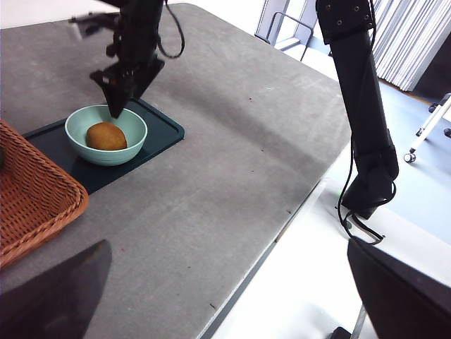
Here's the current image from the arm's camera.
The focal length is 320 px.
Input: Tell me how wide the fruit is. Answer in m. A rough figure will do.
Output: 0.06
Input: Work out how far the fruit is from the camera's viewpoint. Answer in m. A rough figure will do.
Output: 0.51
